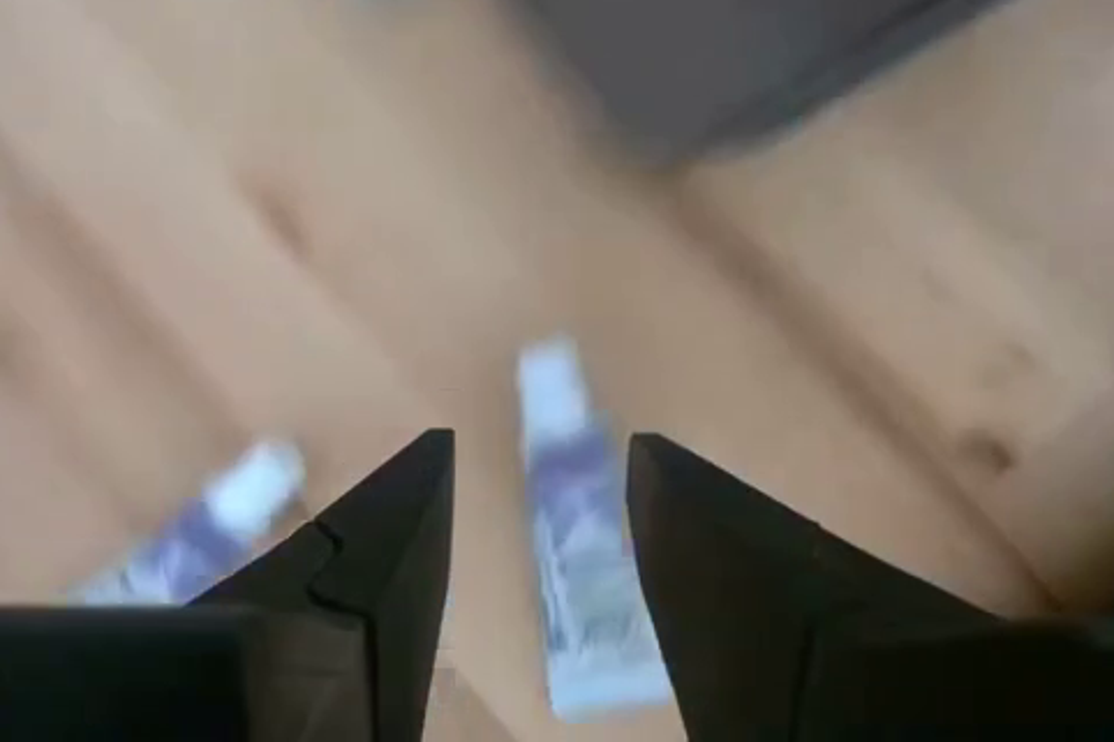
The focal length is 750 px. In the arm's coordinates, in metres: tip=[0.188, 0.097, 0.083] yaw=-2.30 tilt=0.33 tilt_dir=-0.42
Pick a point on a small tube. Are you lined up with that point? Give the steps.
Small tube: at (602, 653)
Where the gripper would land: (561, 389)
Offset right in the picture ≈ 0.012 m
Offset up in the picture ≈ -0.071 m
Picture right, in the arm's axes = (cos(yaw), sin(yaw)) = (cos(-2.30), sin(-2.30)) = (-0.666, -0.746)
Picture up, in the arm's axes = (-sin(yaw), cos(yaw)) = (0.746, -0.666)
Move = offset right * picture right + offset up * picture up = 0.012 * (-0.666, -0.746) + (-0.071) * (0.746, -0.666) = (-0.061, 0.038) m
Goal = tip + move = (0.188, 0.097) + (-0.061, 0.038) = (0.127, 0.135) m
Length of the move = sqrt((-0.061)^2 + 0.038^2) = 0.072 m
Lined up (within 0.02 m)? 0.072 >= 0.02, so no
